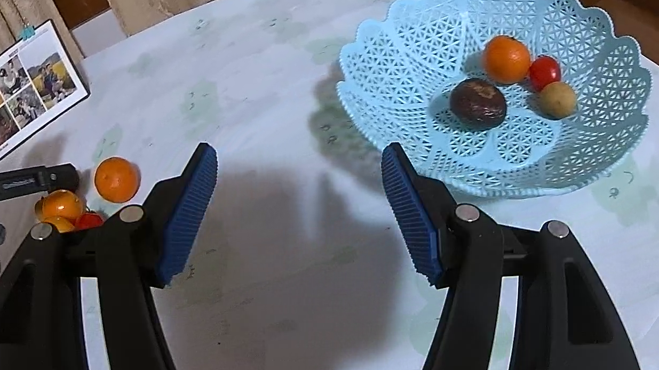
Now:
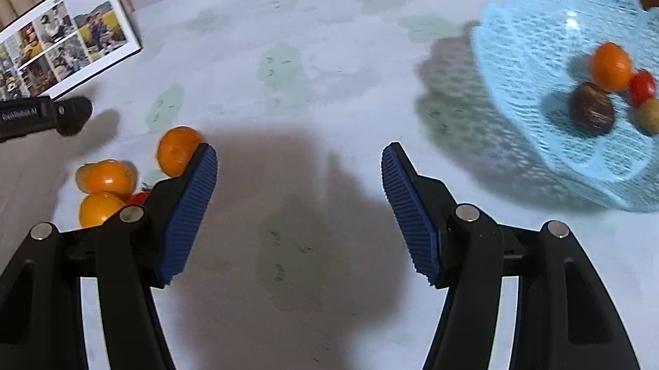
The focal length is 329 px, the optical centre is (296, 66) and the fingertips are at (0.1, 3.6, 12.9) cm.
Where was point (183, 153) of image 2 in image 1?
[115, 178]
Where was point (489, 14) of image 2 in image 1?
[366, 30]
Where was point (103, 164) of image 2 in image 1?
[57, 193]
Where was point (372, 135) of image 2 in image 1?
[268, 151]
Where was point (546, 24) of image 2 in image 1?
[436, 29]
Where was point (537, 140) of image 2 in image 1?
[421, 140]
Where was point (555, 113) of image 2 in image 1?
[445, 112]
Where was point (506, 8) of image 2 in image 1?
[389, 21]
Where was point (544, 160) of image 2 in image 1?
[427, 158]
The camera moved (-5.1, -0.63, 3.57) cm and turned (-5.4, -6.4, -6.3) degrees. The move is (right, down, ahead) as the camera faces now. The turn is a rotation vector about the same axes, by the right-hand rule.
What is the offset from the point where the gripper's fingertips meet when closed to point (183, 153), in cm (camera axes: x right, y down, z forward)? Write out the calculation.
Match in image 1: (115, 178)
Lens distortion: too large to triangulate
Estimated depth ≈ 21.4 cm
Right of the camera ≈ -7.9 cm
Down from the camera ≈ 6.0 cm
Offset = (right, down, depth) − fingertips = (-7.9, 6.0, 21.4) − (0.1, 3.6, 12.9) = (-8.0, 2.4, 8.5) cm
If I closed now, would that point be between the fingertips? no
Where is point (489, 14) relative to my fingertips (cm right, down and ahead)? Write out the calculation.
Match in image 1: (366, 30)
Lens distortion: too large to triangulate
Estimated depth ≈ 19.8 cm
Right of the camera ≈ 13.4 cm
Down from the camera ≈ -3.6 cm
Offset = (right, down, depth) − fingertips = (13.4, -3.6, 19.8) − (0.1, 3.6, 12.9) = (13.3, -7.2, 6.9) cm
If I closed now, would that point be between the fingertips? no
